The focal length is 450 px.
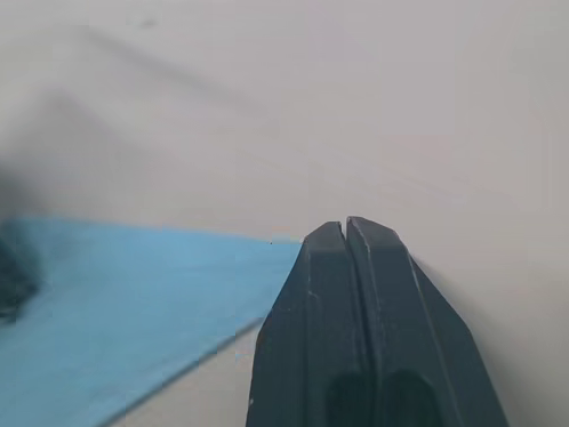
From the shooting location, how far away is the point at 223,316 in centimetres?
9.5

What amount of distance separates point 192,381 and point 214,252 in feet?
0.094

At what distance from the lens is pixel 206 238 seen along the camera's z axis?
109 millimetres

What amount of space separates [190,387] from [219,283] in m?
0.022

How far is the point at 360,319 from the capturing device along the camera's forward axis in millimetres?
65

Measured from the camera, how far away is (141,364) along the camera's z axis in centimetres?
9.2

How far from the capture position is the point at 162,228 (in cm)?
11.3

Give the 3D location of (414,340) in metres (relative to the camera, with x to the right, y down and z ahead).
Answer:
(0.017, 0.017, 0.060)

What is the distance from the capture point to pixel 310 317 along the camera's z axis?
0.064 m

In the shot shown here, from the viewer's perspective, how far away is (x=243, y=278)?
100 mm

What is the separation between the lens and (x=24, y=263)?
0.373ft

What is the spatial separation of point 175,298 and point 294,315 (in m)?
0.041

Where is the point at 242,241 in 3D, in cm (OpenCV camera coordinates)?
(-1.0, 0.7, 10.6)

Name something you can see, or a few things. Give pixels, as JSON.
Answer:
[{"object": "paper", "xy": [115, 305]}]

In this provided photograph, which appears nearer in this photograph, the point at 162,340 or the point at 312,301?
the point at 312,301

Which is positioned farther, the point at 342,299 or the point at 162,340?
the point at 162,340

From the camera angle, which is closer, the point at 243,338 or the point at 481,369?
the point at 481,369
